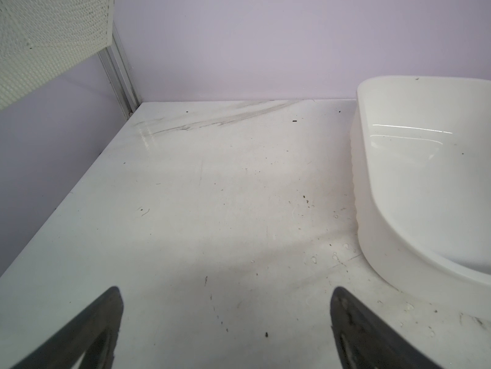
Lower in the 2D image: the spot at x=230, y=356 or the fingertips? the spot at x=230, y=356
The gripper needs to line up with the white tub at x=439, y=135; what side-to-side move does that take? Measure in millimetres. 273 right
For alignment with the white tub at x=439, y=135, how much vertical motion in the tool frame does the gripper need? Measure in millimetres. 19 up
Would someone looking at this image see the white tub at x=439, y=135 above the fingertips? yes
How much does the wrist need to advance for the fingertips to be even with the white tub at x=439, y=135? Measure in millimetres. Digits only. 196
